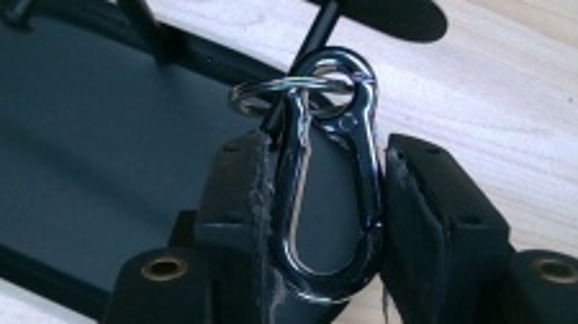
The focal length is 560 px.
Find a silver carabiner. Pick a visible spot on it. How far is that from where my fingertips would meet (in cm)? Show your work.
Where the fingertips would meet: pixel (325, 194), depth ~ 11.2 cm
Silver carabiner: pixel (360, 271), depth ~ 10.1 cm
Forward = object depth - fingertip depth = 10.1 - 11.2 = -1.1 cm
Right of the fingertips ~ 0.6 cm
Down from the fingertips ~ 1.3 cm
Straight-line distance = sqrt(forward**2 + right**2 + down**2) = sqrt((-1.1)**2 + 0.6**2 + 1.3**2) = 1.8 cm
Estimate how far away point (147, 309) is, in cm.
6.5
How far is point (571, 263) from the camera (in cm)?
7.4
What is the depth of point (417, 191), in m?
0.09
